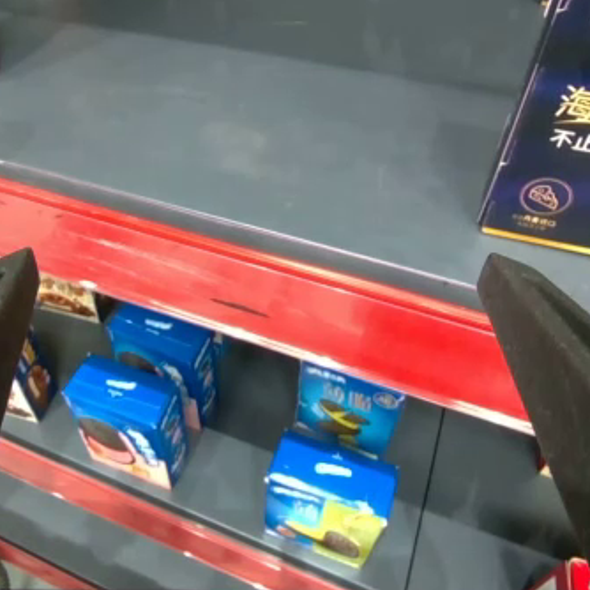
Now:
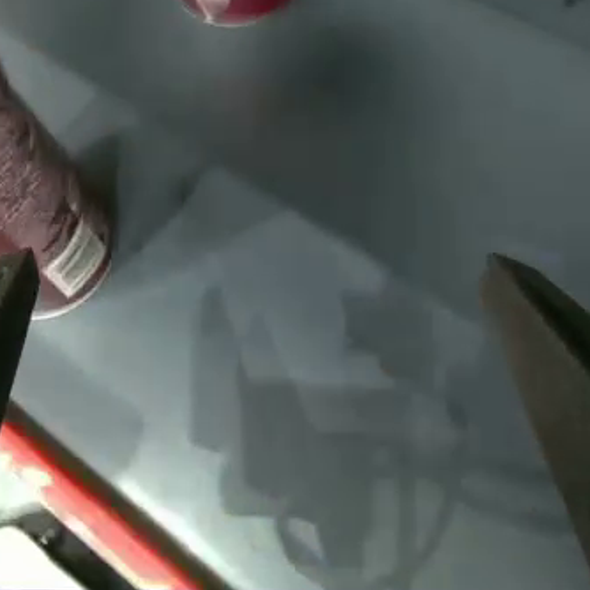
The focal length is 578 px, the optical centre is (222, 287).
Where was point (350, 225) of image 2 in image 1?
[170, 34]
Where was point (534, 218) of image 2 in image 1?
[295, 14]
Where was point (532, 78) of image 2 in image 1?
out of view
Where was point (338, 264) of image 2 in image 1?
[164, 49]
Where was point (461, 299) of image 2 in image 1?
[254, 50]
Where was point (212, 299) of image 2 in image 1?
[73, 77]
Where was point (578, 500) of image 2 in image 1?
on the gripper
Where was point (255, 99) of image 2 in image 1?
out of view
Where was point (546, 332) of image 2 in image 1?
on the gripper
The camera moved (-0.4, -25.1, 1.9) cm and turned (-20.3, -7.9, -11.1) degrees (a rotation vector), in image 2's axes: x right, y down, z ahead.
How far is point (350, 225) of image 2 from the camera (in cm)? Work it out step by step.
Match in image 1: (170, 34)
Lens distortion: small
With the camera's turn undone = (170, 34) rotated by (20.3, 7.9, 11.1) degrees = (334, -269)
Shift in y = -269 − 225 = -494 px
Pixels from centre = -269 − 287 = -556 px
Depth = (focal length × move down − pixels from centre × move ahead) / shift = (578 × (-25.1) − (-556) × 1.9) / (-494) = (-14507.8 − (-1056.4)) / (-494) = -13451.4 / (-494) = 27.2 cm
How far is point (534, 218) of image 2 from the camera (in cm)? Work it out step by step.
Match in image 1: (295, 14)
Lens distortion: small
With the camera's turn undone = (295, 14) rotated by (20.3, 7.9, 11.1) degrees = (506, -284)
Shift in y = -284 − 218 = -502 px
Pixels from centre = -284 − 287 = -571 px
Depth = (focal length × move down − pixels from centre × move ahead) / shift = (578 × (-25.1) − (-571) × 1.9) / (-502) = (-14507.8 − (-1084.9)) / (-502) = -13422.9 / (-502) = 26.7 cm
